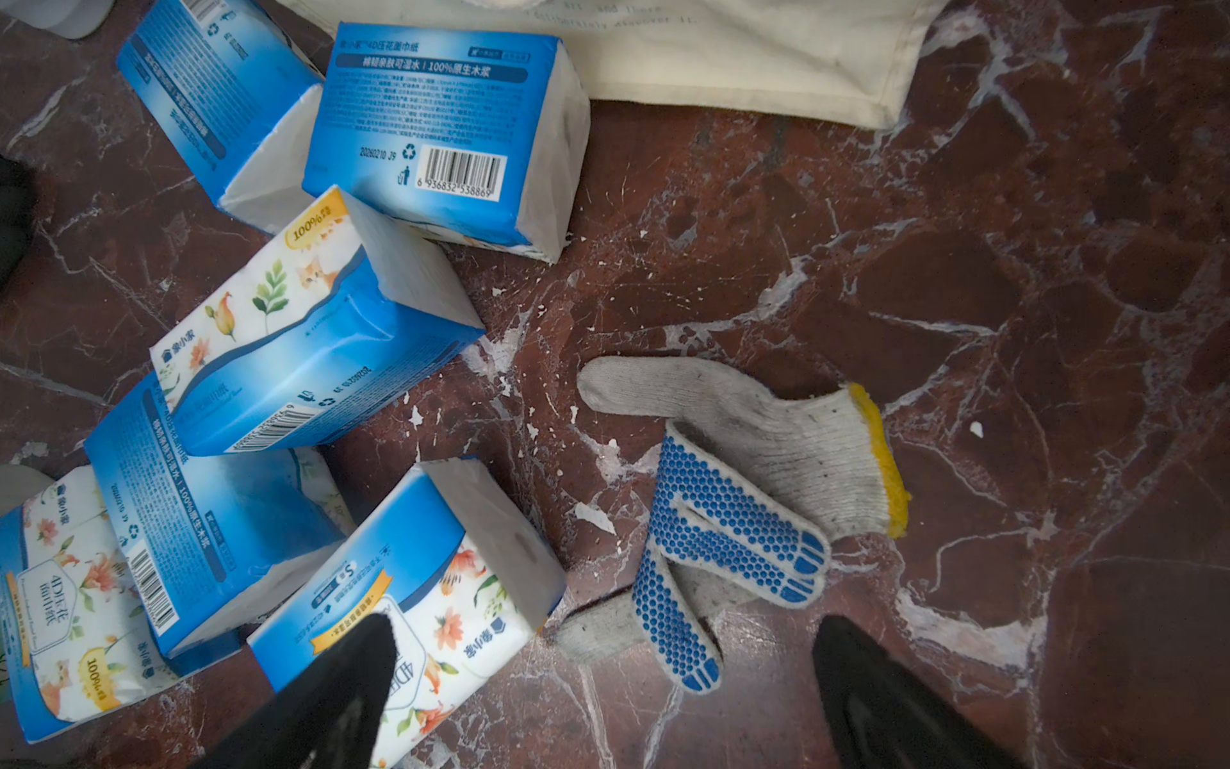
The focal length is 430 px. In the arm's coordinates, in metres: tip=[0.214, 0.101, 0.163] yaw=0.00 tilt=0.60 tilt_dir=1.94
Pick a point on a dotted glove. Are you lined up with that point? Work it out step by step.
Dotted glove: at (767, 466)
Where the gripper would land if lowered vertically: (664, 515)
Offset right in the picture ~ 0.053 m
Offset up in the picture ~ 0.025 m
Picture right, in the arm's axes = (cos(yaw), sin(yaw)) = (cos(0.00), sin(0.00)) = (1.000, 0.000)
Picture up, in the arm's axes = (-sin(yaw), cos(yaw)) = (0.000, 1.000)
Move = offset right * picture right + offset up * picture up = 0.053 * (1.000, 0.000) + 0.025 * (0.000, 1.000) = (0.053, 0.025) m
Target = tip + move = (0.214, 0.101) + (0.053, 0.025) = (0.267, 0.126) m
Distance to move = sqrt(0.053**2 + 0.025**2) = 0.059 m
Lined up (within 0.02 m)? 0.059 >= 0.02, so no
